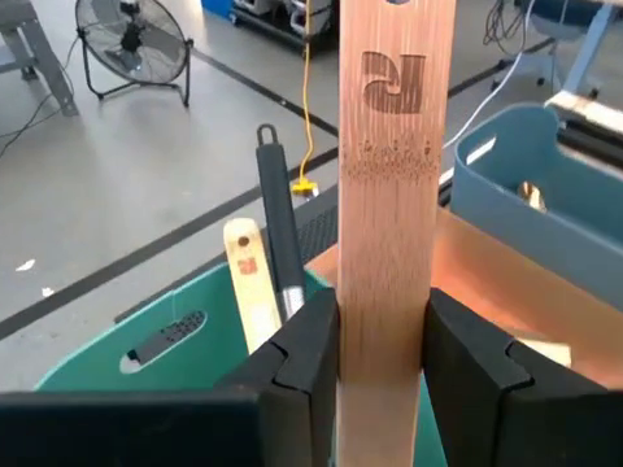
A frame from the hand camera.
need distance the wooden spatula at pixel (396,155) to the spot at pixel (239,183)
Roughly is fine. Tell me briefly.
Roughly 1.9 m.
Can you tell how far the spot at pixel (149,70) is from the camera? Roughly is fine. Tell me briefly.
Close to 2.5 m.
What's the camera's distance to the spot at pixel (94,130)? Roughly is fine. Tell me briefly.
Somewhere near 2.3 m.
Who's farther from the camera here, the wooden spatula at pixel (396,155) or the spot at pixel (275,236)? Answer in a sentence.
My answer is the spot at pixel (275,236).
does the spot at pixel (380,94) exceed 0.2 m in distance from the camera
Nope.
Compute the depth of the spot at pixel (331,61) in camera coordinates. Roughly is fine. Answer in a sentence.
It's 3.0 m away.
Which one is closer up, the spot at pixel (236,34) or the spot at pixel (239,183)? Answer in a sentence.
The nearer one is the spot at pixel (239,183).
